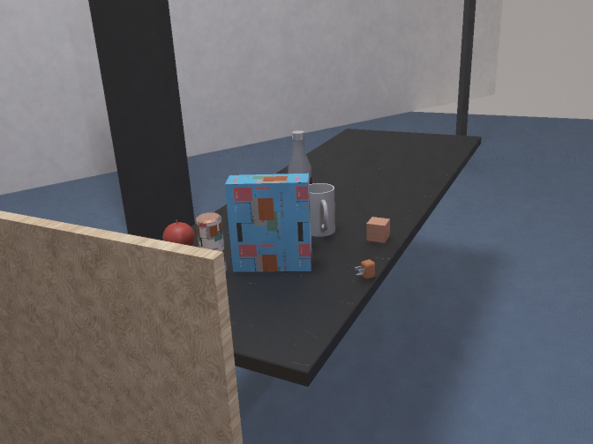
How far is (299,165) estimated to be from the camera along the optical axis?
143.7 cm

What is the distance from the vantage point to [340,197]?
1.646 m

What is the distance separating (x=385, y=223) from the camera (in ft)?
4.420

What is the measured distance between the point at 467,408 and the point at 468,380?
13.6 centimetres

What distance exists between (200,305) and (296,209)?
0.568m

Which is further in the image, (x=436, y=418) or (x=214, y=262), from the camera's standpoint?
(x=436, y=418)

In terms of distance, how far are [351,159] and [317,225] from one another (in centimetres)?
65.7

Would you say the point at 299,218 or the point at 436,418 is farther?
the point at 436,418

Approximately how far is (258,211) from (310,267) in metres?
0.166

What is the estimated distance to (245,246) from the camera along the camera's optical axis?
47.95 inches

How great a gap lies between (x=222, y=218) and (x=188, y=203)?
1.389 metres

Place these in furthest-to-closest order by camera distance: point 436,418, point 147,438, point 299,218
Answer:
point 436,418 → point 299,218 → point 147,438

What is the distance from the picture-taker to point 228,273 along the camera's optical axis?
1239 mm

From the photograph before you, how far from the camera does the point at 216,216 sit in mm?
1190

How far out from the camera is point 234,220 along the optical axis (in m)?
1.197

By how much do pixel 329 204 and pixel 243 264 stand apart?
0.904 feet

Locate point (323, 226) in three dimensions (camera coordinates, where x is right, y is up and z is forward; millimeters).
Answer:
(64, -12, 1378)

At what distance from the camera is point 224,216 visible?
1.553m

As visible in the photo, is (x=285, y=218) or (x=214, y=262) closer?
(x=214, y=262)

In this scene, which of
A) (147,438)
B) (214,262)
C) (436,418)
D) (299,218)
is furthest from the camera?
(436,418)

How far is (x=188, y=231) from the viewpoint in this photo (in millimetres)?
1326

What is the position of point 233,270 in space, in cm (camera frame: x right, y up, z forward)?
(-13.7, -10.5, 124.2)

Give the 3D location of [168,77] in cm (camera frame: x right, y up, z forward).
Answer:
(-58.7, 66.8, 261.2)
